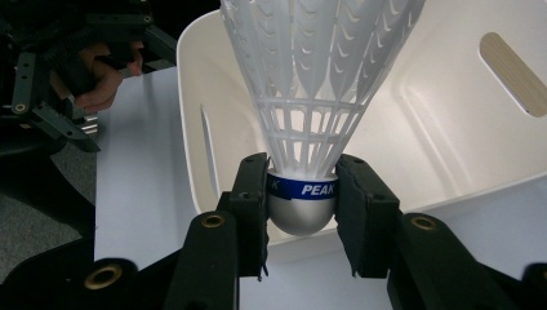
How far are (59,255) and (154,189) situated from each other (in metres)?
0.302

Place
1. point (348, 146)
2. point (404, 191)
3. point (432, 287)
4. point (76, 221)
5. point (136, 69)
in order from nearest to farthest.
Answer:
point (432, 287) < point (136, 69) < point (404, 191) < point (348, 146) < point (76, 221)

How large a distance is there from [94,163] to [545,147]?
4.280 feet

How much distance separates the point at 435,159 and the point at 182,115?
264mm

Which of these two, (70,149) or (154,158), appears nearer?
(154,158)

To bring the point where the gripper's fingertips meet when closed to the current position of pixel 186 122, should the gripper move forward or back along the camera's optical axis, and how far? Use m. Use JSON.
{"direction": "forward", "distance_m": 0.061}

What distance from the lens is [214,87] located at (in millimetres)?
259

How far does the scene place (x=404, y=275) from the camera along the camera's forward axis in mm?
65

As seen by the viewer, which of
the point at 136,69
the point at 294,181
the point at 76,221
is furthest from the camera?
the point at 76,221

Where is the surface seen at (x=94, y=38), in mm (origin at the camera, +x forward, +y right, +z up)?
(223, -143, 95)

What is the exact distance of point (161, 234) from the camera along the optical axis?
0.291m

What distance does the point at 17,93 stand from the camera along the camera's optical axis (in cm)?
18.3

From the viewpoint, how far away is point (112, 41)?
0.767 feet

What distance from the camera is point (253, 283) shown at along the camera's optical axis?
0.863 feet

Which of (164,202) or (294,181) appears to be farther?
(164,202)

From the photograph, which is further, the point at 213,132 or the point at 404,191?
the point at 404,191

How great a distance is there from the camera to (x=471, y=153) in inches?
11.06

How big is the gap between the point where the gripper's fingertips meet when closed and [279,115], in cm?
4.4

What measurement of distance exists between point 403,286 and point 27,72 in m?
0.249

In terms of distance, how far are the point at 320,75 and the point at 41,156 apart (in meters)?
0.342

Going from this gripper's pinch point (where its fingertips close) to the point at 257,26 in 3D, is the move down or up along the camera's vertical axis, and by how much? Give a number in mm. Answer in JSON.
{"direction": "up", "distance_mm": 36}

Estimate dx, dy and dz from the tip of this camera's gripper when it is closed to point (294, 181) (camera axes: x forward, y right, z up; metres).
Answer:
(-0.032, -0.003, 0.001)

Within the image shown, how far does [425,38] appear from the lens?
0.287 metres

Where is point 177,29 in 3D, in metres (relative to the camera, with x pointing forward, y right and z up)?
(0.389, -0.133, 0.177)

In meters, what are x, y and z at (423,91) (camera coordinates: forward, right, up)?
(0.322, 0.175, 0.075)

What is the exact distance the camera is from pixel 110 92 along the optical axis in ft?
0.929

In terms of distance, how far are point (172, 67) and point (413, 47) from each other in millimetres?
304
